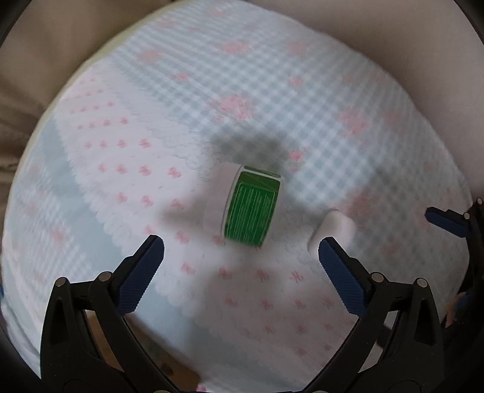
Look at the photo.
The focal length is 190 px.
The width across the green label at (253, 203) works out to 0.032 metres.
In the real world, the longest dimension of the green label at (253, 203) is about 0.055 metres.
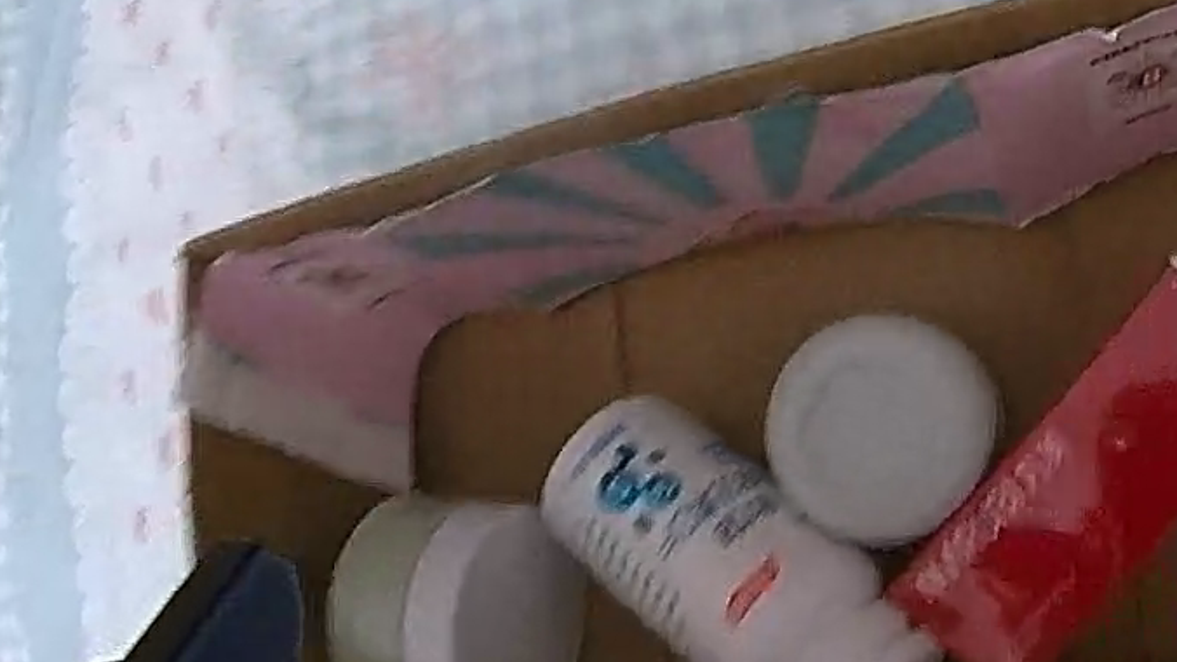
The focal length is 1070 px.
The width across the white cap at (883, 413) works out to 0.055 metres.
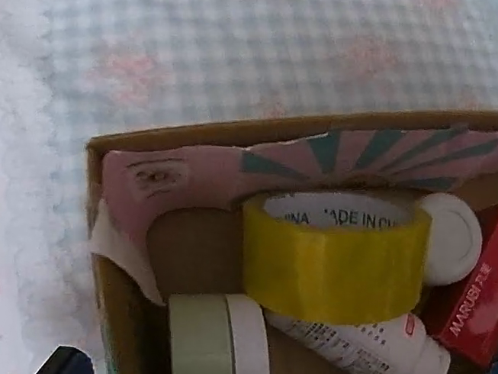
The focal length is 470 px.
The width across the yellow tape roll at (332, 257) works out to 0.087 metres.
